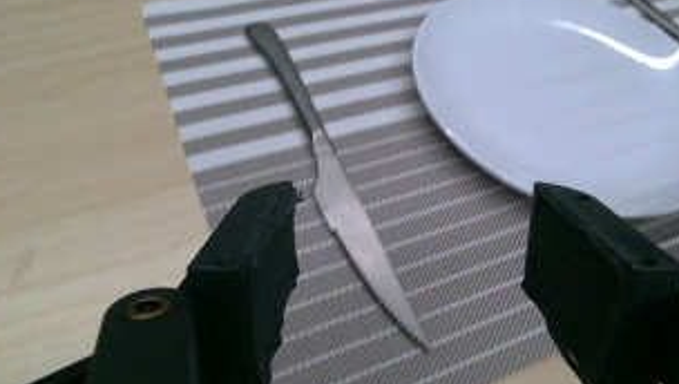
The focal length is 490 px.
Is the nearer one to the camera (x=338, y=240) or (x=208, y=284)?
(x=208, y=284)

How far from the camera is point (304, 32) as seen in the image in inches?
12.93

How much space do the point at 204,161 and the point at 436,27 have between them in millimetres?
173

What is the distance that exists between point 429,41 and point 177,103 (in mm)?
159

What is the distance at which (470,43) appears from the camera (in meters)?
0.320

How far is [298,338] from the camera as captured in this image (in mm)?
211

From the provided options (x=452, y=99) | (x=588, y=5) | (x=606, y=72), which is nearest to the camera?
(x=452, y=99)

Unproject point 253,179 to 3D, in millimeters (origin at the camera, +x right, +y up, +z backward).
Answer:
(-45, 6, -257)

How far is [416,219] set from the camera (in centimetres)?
24.8

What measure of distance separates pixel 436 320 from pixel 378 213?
0.203 ft

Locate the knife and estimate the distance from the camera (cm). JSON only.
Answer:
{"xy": [338, 193], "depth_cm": 25.4}

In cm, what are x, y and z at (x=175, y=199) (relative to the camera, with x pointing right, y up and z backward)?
(-8.2, -0.4, -24.8)

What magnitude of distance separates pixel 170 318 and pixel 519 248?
0.209m

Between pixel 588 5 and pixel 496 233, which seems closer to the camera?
pixel 496 233

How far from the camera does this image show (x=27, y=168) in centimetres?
25.4

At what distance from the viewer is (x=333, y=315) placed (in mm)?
218

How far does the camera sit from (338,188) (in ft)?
0.838

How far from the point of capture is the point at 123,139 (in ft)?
0.880
